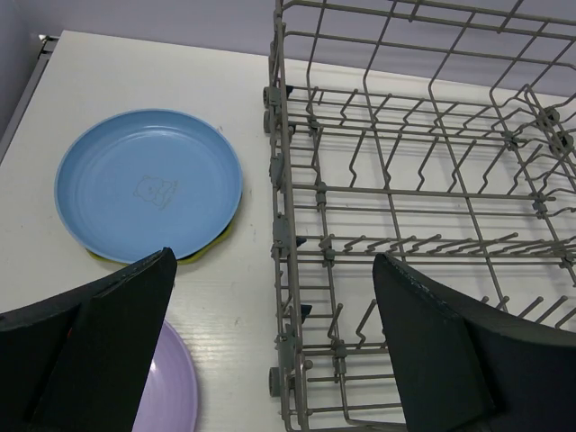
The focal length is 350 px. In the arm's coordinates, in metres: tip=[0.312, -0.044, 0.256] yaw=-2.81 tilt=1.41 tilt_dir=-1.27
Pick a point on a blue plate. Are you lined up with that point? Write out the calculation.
Blue plate: pixel (148, 182)
Spot straight below the gripper: (241, 353)
Gap right in the image ≈ -0.127 m
Gap up in the image ≈ 0.188 m
Image right, in the arm's axes = (cos(yaw), sin(yaw)) = (cos(-2.81), sin(-2.81)) = (-0.946, -0.326)
Image up, in the arm's axes = (-sin(yaw), cos(yaw)) = (0.326, -0.946)
Move = gap right × image right + gap up × image up = -0.127 × (-0.946, -0.326) + 0.188 × (0.326, -0.946) = (0.181, -0.136) m
Target = tip + move = (0.312, -0.044) + (0.181, -0.136) = (0.493, -0.180) m
Length of the move = √(0.181² + (-0.136)²) = 0.226 m
Lined up (within 0.02 m)? 0.226 ≥ 0.02, so no
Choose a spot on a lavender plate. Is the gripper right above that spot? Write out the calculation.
Lavender plate: pixel (168, 402)
Spot straight below the gripper: (241, 353)
Gap right in the image ≈ -0.065 m
Gap up in the image ≈ -0.046 m
Image right, in the arm's axes = (cos(yaw), sin(yaw)) = (cos(-2.81), sin(-2.81)) = (-0.946, -0.326)
Image up, in the arm's axes = (-sin(yaw), cos(yaw)) = (0.326, -0.946)
Move = gap right × image right + gap up × image up = -0.065 × (-0.946, -0.326) + (-0.046) × (0.326, -0.946) = (0.046, 0.065) m
Target = tip + move = (0.312, -0.044) + (0.046, 0.065) = (0.358, 0.021) m
Length of the move = √(0.046² + 0.065²) = 0.080 m
Lined up (within 0.02 m)? 0.080 ≥ 0.02, so no
